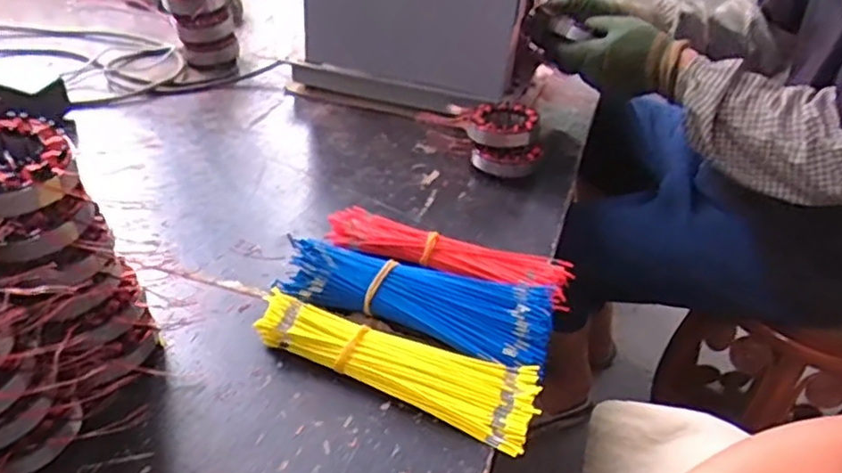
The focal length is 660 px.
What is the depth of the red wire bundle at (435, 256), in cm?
66.3
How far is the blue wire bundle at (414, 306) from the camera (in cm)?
59.8
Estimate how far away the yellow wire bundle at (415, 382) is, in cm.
54.7
